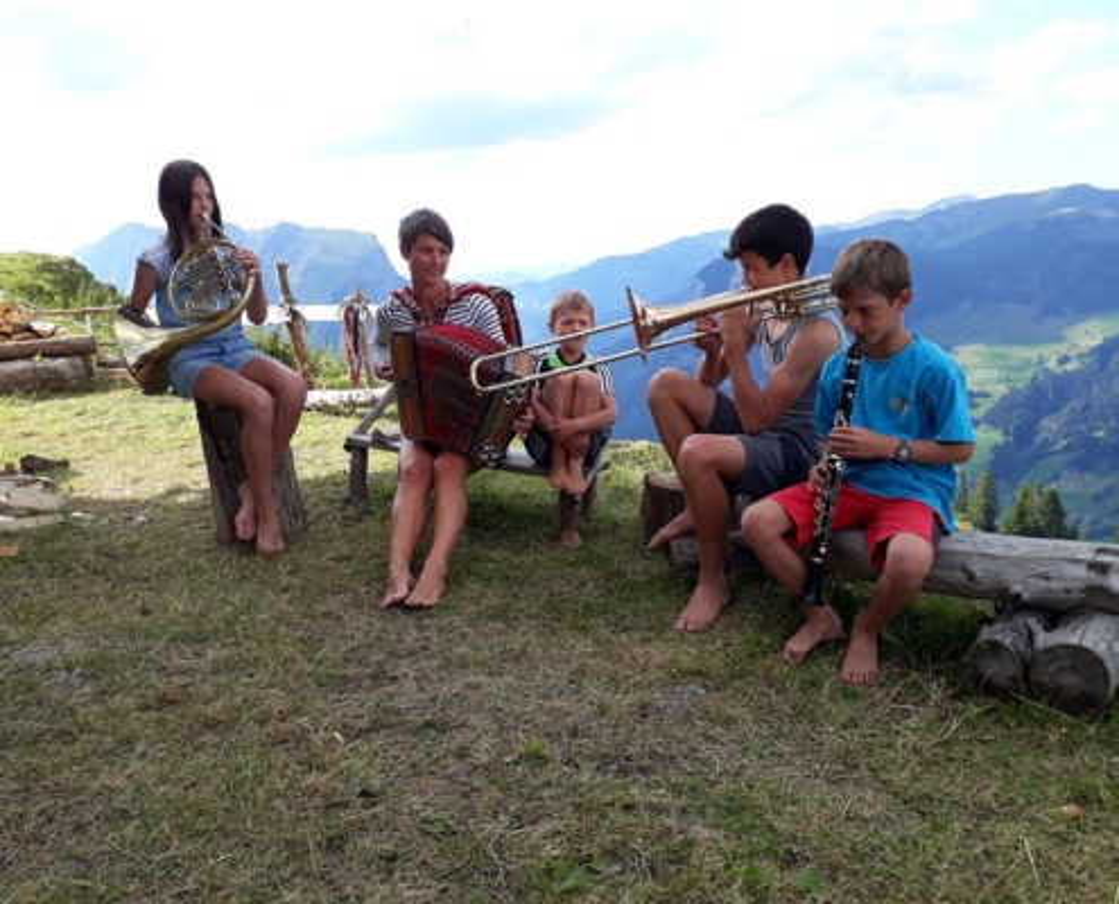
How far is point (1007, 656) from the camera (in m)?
2.920
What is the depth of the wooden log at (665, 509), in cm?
435.2
